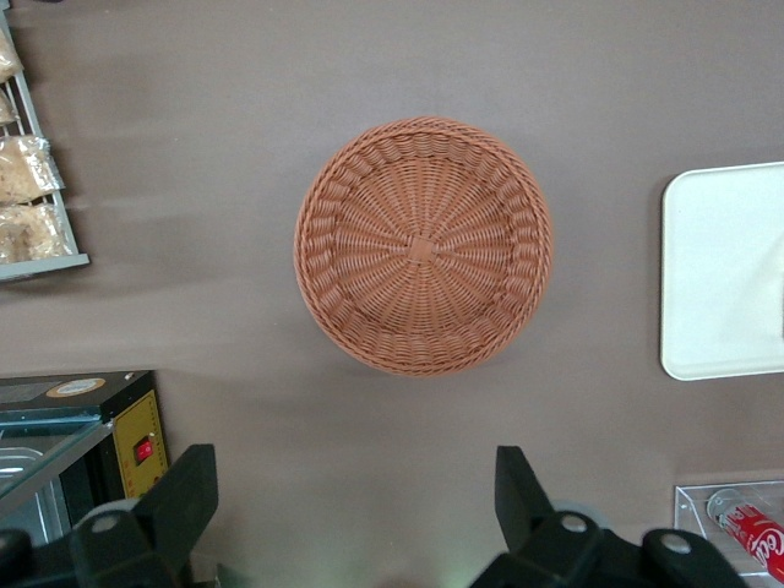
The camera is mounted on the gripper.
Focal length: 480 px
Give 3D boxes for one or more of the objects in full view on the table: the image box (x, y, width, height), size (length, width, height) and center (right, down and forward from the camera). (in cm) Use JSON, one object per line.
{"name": "round wicker basket", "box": [294, 118, 258, 258], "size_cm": [28.5, 28.1, 6.1], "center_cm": [3.5, -5.1, 56.5]}

